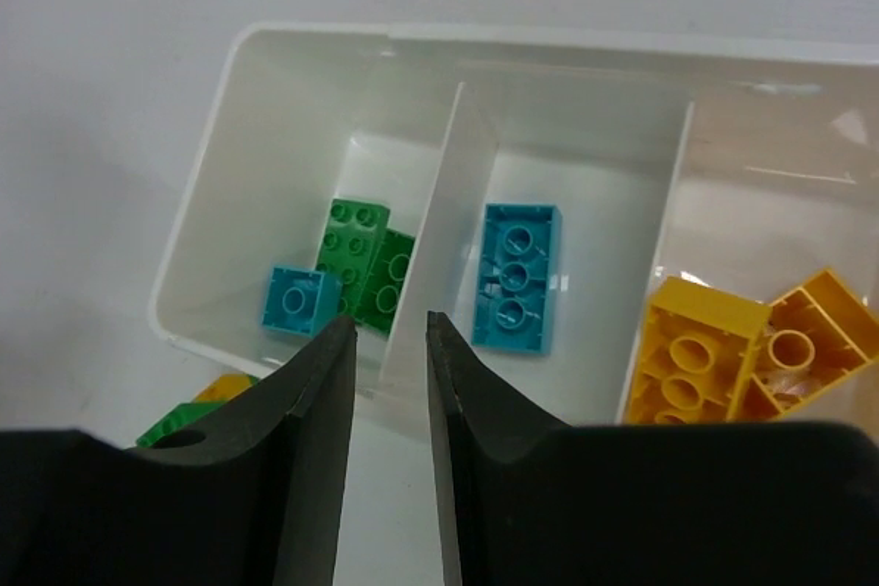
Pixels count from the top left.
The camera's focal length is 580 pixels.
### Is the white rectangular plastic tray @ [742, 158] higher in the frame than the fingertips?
Yes.

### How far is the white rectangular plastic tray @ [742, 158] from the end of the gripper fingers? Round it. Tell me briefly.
The gap is 0.17 meters.

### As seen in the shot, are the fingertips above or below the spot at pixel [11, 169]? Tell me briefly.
In the shot, the fingertips are below the spot at pixel [11, 169].

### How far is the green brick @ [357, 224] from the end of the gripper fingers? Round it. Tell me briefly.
The gap is 0.16 meters.

